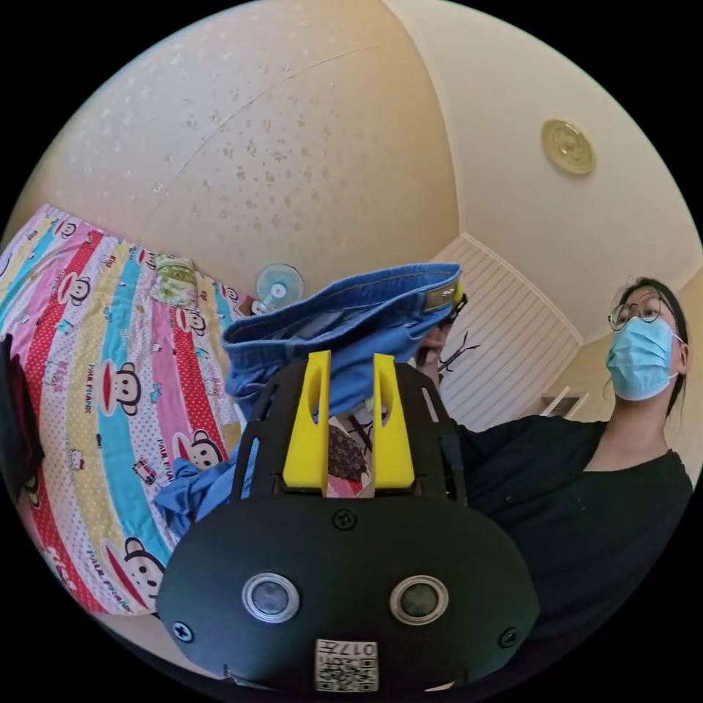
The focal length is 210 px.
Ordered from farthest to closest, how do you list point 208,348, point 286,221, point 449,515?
point 286,221 → point 208,348 → point 449,515

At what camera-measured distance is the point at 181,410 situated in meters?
0.61

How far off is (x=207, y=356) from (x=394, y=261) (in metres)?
2.04

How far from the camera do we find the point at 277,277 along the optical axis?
1.36 meters

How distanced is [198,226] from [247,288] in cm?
65.8

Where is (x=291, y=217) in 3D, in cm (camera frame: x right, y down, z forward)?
(-46.8, -103.8, 124.7)

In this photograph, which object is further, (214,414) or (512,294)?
(512,294)

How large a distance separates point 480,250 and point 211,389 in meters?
3.13

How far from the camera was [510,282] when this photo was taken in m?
2.03

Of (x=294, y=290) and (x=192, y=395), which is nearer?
(x=192, y=395)

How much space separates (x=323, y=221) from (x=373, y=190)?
0.50 meters

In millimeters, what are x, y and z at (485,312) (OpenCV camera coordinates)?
(1543, -564, 2130)

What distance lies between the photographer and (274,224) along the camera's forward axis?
123.0 cm

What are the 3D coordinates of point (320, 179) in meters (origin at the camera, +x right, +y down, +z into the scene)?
(-0.246, -1.267, 1.101)

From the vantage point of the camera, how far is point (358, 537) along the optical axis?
4.2 cm

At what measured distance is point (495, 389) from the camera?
6.583 feet

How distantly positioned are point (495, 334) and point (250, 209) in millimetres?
2638

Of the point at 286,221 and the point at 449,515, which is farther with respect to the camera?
the point at 286,221

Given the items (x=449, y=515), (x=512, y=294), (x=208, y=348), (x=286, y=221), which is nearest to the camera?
(x=449, y=515)

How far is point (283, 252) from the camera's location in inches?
56.81

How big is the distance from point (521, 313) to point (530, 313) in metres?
0.14

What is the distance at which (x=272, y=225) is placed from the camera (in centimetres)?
122.6

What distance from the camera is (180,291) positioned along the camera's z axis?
2.921ft
